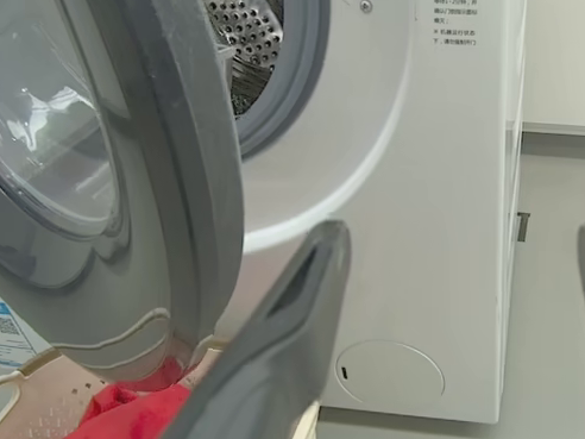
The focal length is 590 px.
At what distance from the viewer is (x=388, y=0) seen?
382 mm

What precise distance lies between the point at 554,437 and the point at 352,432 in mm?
212

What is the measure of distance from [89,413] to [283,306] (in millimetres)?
569

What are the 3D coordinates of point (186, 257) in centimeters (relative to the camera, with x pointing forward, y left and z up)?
(25.6, 4.2, -1.6)

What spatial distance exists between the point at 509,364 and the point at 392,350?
0.649ft

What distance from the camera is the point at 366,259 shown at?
1.578 feet

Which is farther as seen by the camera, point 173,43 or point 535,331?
point 535,331

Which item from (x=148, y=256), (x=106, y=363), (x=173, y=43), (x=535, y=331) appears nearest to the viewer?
(x=173, y=43)

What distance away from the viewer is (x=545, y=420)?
0.564m

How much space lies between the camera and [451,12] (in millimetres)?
354

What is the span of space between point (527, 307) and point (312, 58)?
0.469 m

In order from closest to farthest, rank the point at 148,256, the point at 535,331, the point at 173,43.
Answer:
1. the point at 173,43
2. the point at 148,256
3. the point at 535,331

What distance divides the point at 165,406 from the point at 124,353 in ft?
0.640

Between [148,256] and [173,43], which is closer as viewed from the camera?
[173,43]

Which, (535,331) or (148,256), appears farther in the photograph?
(535,331)

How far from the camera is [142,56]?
8.04 inches

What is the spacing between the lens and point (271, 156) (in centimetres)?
48.1

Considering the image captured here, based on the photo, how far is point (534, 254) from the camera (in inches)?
31.55

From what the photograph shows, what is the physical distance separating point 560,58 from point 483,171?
2.080 feet

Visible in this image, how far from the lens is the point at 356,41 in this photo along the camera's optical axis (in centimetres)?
40.5

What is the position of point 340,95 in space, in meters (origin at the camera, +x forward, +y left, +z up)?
(0.432, -0.035, 0.091)

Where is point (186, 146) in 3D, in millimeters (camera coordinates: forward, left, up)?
(223, 36, 26)

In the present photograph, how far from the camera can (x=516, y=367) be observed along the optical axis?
634 millimetres
